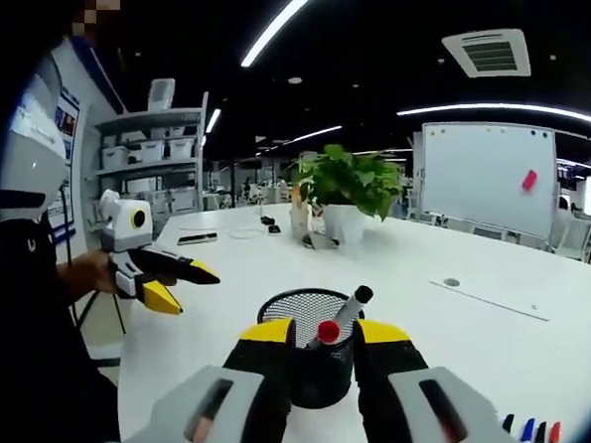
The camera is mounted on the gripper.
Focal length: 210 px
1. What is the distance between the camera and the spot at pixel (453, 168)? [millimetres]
990
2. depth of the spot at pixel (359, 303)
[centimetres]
15.9
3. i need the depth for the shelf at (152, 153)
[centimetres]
195.1
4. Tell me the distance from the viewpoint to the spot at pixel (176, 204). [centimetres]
217.9
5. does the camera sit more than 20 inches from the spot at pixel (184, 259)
No.
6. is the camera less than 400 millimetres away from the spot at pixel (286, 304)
Yes.
